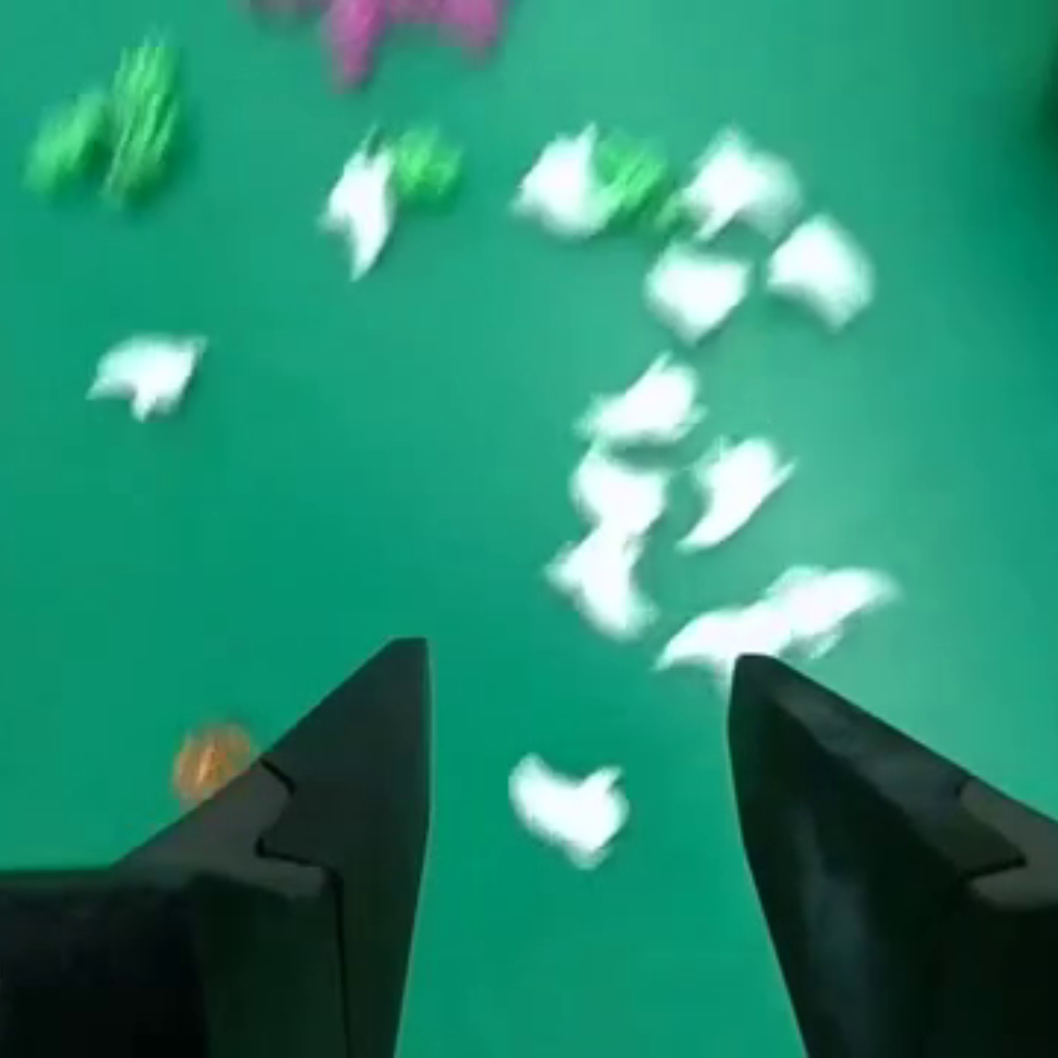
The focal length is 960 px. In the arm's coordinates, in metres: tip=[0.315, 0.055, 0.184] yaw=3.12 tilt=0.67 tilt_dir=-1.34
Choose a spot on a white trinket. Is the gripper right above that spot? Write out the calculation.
White trinket: at (568, 806)
Where the gripper would land: (651, 765)
Offset right in the picture ≈ -0.025 m
Offset up in the picture ≈ -0.012 m
Picture right, in the arm's axes = (cos(yaw), sin(yaw)) = (cos(3.12), sin(3.12)) = (-1.000, 0.022)
Picture up, in the arm's axes = (-sin(yaw), cos(yaw)) = (-0.022, -1.000)
Move = offset right * picture right + offset up * picture up = -0.025 * (-1.000, 0.022) + (-0.012) * (-0.022, -1.000) = (0.025, 0.011) m
Target = tip + move = (0.315, 0.055) + (0.025, 0.011) = (0.340, 0.066) m
Distance to move = sqrt(0.025^2 + 0.011^2) = 0.027 m
Lined up (within 0.02 m)? 0.027 >= 0.02, so no
